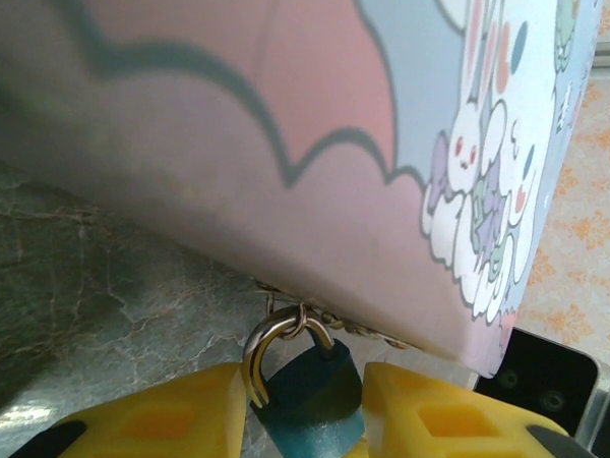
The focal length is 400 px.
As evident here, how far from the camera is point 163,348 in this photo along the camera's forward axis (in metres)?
0.11

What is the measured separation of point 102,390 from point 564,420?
6.15 inches

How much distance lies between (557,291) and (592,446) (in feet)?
1.73

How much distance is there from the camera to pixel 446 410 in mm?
71

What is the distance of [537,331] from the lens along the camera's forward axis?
0.59 meters

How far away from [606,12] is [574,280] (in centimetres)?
37.7

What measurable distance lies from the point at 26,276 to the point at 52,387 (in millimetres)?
28

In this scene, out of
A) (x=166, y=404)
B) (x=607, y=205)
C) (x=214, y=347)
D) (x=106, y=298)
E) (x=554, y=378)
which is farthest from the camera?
(x=607, y=205)

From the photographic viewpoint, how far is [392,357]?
27.1 cm

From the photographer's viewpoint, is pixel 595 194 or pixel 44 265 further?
pixel 595 194

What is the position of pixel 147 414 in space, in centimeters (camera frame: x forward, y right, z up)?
(7.0, -2.8, -3.3)

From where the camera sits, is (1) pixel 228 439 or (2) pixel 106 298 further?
(2) pixel 106 298

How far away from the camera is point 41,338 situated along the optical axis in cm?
8.4

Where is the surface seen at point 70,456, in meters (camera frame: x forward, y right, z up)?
(0.055, -0.033, -0.032)

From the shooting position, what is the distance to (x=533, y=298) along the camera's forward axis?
0.60 m

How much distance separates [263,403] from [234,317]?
1.91 inches

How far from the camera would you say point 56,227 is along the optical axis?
0.270 ft

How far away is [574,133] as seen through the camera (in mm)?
632

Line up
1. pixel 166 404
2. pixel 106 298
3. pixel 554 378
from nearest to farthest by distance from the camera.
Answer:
pixel 166 404
pixel 106 298
pixel 554 378

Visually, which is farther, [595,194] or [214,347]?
[595,194]

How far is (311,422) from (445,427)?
0.03 metres

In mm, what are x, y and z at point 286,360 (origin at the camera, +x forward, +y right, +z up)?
(163, -8, -54)

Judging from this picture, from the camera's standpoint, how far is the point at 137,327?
103 millimetres
